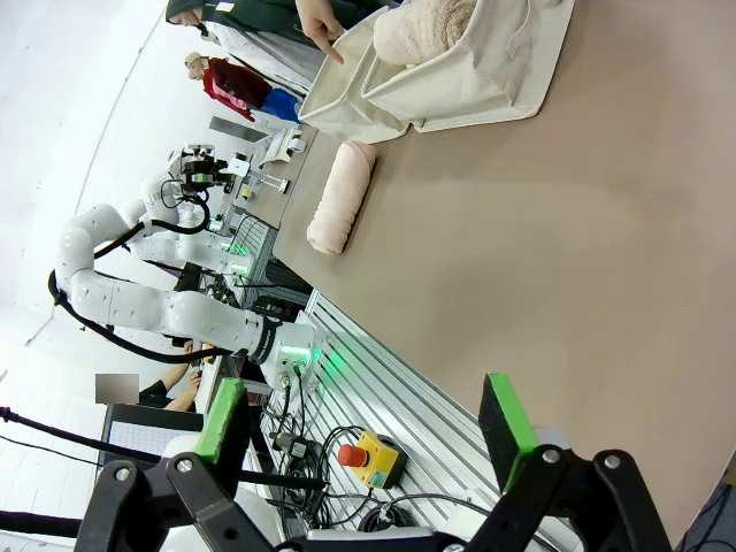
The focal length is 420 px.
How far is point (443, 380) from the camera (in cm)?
44.8
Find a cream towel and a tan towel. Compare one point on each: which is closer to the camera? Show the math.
Cream towel: pixel (418, 31), depth ≈ 44.6 cm
Tan towel: pixel (349, 178), depth ≈ 73.6 cm
Comparison: 44.6 < 73.6
Closer to the camera: cream towel
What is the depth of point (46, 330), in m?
3.818
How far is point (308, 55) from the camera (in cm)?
172.9
